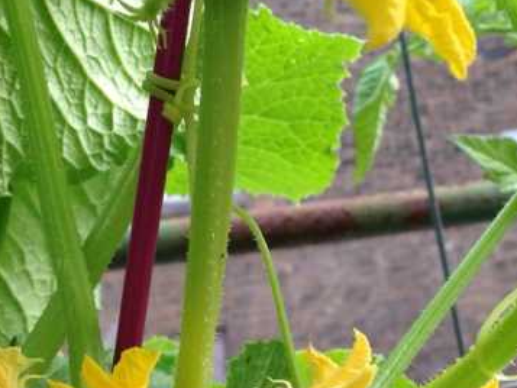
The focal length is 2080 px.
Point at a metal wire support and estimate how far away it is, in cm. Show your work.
Location: (429, 186)
Opposite edges: (403, 32), (461, 353)
Size in the image = sqrt((461 - 403)^2 + (353 - 32)^2) = 326 px
Real size: about 19.0 cm
Distance = focal length * real size / size in the image = 2080 * 19.0 / 326 = 121.2 cm
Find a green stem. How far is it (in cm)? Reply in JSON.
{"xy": [202, 330], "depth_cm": 59.5}
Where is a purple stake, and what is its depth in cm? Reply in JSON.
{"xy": [123, 339], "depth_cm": 62.2}
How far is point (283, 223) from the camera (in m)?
1.23
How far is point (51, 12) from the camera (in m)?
0.79
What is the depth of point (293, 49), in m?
0.95
